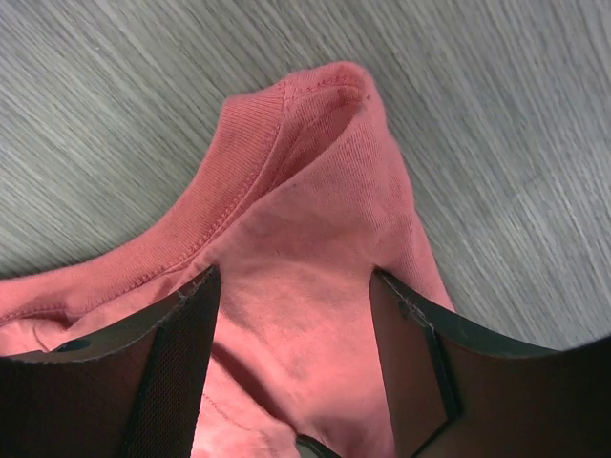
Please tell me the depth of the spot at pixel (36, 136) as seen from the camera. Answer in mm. 127 mm
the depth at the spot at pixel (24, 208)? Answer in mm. 139 mm
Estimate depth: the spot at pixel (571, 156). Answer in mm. 138 mm
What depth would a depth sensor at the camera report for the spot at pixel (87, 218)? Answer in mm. 142 mm
